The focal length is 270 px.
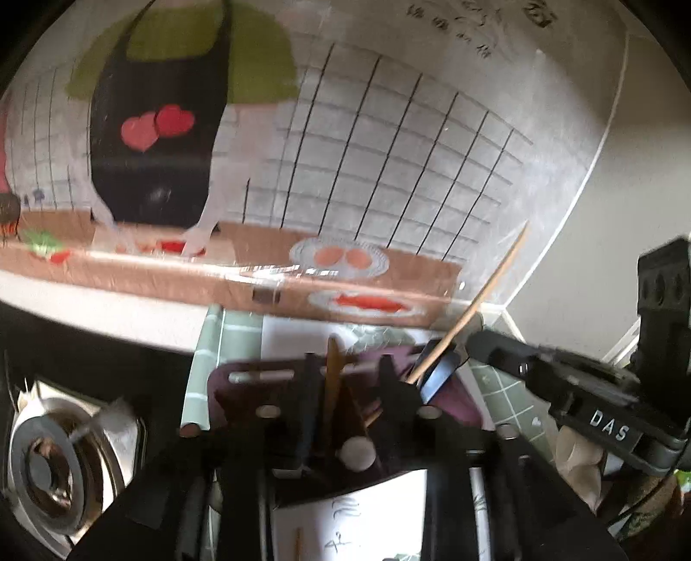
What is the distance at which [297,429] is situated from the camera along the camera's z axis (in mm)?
75

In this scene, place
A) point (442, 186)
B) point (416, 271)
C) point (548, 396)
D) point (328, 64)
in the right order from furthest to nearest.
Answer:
point (416, 271) → point (442, 186) → point (328, 64) → point (548, 396)

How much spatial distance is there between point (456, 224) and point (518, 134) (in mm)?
139

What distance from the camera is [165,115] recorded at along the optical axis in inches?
6.23

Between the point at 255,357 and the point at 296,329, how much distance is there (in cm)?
6.8

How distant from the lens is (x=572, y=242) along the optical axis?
289 millimetres

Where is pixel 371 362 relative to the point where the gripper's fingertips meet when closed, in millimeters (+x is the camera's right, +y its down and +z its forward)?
(19, 17, 59)

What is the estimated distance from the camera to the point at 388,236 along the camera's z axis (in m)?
0.29

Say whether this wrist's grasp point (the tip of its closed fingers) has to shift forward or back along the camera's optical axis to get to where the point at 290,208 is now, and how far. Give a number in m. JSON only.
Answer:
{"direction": "forward", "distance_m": 0.120}

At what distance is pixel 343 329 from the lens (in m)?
0.34

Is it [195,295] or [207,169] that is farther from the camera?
[195,295]

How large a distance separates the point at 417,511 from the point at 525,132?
422 mm

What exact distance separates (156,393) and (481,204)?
41.0 centimetres

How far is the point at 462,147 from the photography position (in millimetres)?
225

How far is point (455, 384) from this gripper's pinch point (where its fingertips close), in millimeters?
121

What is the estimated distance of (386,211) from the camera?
0.882 feet

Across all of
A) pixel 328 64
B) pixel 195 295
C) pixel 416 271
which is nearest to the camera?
pixel 328 64

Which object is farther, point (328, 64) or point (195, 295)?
point (195, 295)

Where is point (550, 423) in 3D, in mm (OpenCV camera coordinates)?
(305, 196, 272)

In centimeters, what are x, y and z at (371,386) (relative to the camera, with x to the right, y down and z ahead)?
(1.8, 6.9, 18.5)

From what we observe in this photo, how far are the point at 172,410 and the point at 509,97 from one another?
46.2cm

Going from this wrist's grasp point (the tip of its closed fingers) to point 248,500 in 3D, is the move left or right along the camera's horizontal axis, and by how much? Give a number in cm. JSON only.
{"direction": "left", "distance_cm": 2.3}

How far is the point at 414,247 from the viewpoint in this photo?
12.03 inches

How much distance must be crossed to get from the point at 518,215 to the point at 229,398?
37.2 cm

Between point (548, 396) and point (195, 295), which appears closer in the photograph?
point (548, 396)

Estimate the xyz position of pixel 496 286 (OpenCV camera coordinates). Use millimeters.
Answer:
(239, -9, 378)

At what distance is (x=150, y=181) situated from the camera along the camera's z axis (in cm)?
19.7
